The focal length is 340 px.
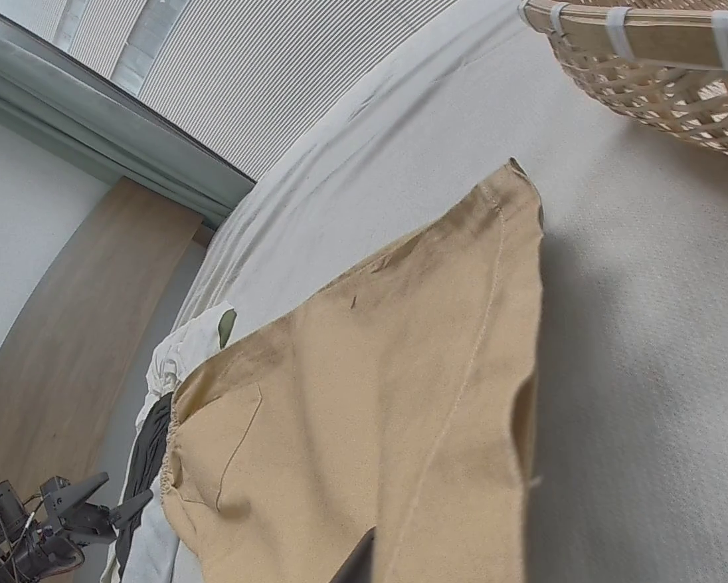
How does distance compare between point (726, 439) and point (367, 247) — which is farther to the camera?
point (367, 247)

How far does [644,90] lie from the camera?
0.091 meters

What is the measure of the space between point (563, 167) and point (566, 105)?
6.9 cm

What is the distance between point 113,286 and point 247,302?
32.90 inches

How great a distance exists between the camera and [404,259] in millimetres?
198

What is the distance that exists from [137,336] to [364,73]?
1.123 m

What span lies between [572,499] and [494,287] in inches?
3.40

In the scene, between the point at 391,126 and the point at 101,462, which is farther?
the point at 101,462

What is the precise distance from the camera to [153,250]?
47.67 inches

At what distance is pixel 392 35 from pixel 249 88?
520 millimetres

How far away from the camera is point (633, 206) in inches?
5.01

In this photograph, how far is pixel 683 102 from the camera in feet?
0.259

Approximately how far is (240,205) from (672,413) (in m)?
1.398

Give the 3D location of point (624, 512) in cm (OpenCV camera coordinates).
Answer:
(8.2, 6.8, 7.5)

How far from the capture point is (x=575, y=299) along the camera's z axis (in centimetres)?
13.0

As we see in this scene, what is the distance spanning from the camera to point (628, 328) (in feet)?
0.345

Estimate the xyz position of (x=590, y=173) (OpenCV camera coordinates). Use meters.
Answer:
(0.117, -0.067, 0.158)

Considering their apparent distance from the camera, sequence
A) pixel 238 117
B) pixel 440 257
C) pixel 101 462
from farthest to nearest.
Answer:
pixel 238 117
pixel 101 462
pixel 440 257

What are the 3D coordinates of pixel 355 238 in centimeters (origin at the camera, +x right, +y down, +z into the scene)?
(-0.9, -5.1, 33.7)

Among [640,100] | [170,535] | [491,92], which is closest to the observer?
[640,100]

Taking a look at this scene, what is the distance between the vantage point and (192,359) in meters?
0.546

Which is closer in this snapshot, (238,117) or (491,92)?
(491,92)

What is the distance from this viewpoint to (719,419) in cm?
6.6
